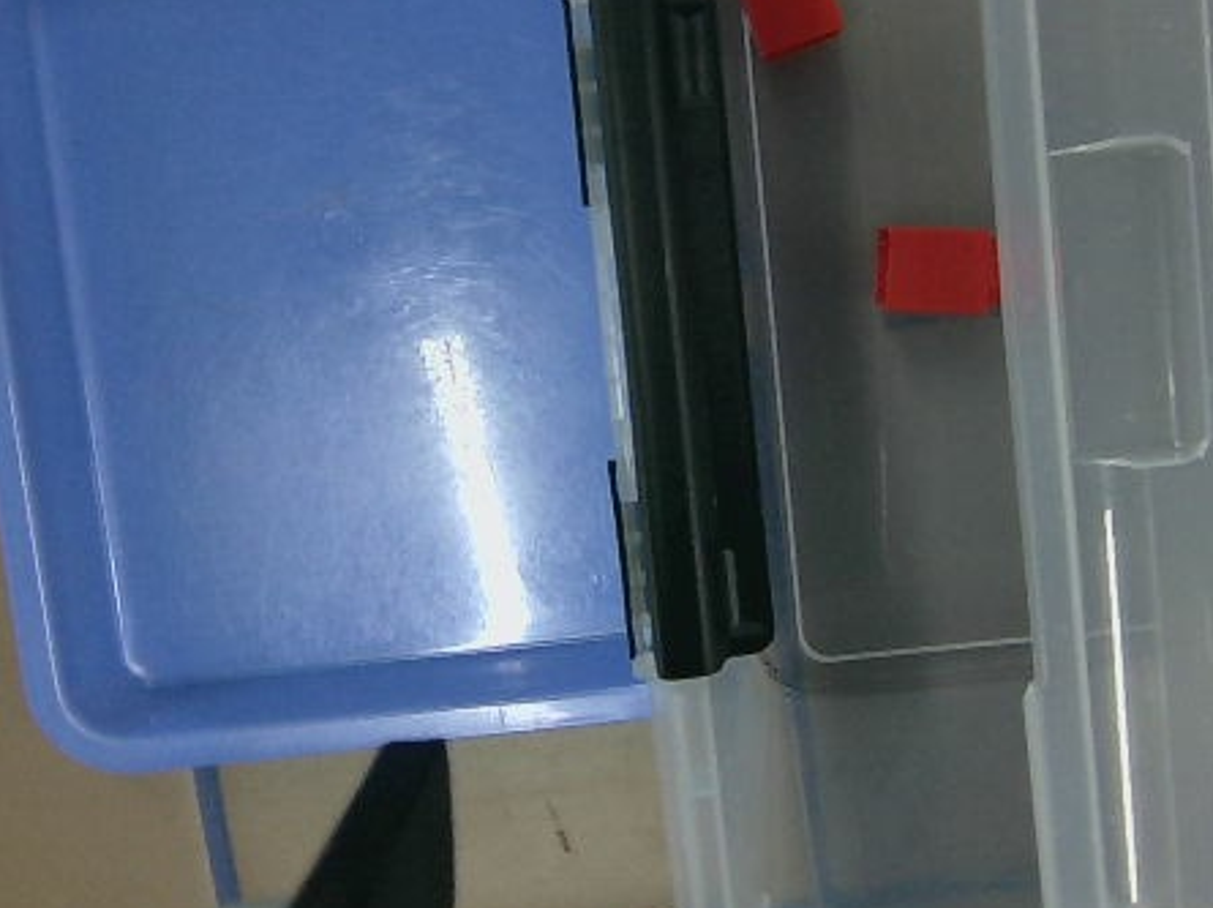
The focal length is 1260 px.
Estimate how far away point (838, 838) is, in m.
0.506
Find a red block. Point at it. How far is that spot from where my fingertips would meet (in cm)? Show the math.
Where the fingertips would meet: at (843, 750), depth ≈ 16.0 cm
Red block: at (936, 271), depth ≈ 45.5 cm
Ahead = object depth - fingertip depth = 45.5 - 16.0 = 29.5 cm
Right of the fingertips ≈ 5.5 cm
Down from the fingertips ≈ -6.6 cm
Straight-line distance = √(ahead² + right² + down²) = √(29.5² + 5.5² + (-6.6)²) = 30.7 cm
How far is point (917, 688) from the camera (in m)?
0.502
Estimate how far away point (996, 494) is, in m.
0.496
